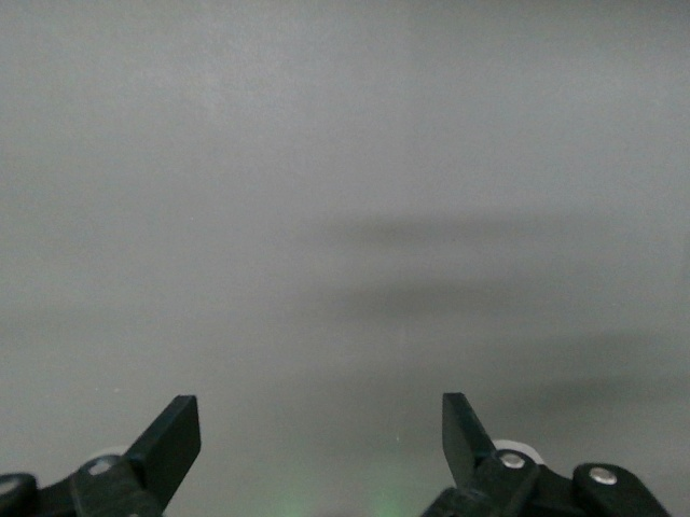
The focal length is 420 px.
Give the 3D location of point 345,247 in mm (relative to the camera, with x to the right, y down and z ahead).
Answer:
(-3, -19, 500)

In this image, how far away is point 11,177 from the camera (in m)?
0.459

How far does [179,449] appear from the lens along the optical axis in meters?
0.134

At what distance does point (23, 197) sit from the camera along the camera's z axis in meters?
0.466

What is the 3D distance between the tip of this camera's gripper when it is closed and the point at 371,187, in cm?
35.1

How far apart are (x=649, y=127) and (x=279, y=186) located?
427 mm

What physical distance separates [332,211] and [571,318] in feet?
1.118

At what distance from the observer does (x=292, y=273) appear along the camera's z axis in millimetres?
506

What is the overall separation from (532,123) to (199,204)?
0.387 m

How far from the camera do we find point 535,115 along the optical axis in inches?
18.26

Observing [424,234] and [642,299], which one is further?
[642,299]

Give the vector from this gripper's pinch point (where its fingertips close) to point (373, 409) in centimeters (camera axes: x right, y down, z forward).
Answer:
(4.5, 13.8, 40.5)

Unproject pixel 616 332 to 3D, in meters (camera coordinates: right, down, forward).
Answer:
(0.355, 0.092, 0.550)

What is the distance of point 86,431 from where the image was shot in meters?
0.560

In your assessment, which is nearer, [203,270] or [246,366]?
[203,270]

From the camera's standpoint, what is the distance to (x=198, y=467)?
0.587m

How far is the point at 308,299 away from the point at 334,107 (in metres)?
0.227

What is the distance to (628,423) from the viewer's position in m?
0.595

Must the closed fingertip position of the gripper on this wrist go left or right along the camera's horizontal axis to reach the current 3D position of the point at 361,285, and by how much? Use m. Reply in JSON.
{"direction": "right", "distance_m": 0.027}

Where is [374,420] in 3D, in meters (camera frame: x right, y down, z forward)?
(0.036, 0.217, 0.575)

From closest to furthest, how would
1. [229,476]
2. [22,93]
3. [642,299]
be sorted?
1. [22,93]
2. [642,299]
3. [229,476]

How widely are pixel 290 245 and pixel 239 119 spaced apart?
0.493ft

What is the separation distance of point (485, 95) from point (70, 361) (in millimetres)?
597

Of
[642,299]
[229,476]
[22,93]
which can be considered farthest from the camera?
[229,476]

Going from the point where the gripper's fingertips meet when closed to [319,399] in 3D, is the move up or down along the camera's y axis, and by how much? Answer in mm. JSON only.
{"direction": "down", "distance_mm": 121}

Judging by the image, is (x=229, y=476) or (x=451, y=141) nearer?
(x=451, y=141)

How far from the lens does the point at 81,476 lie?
10.1 centimetres
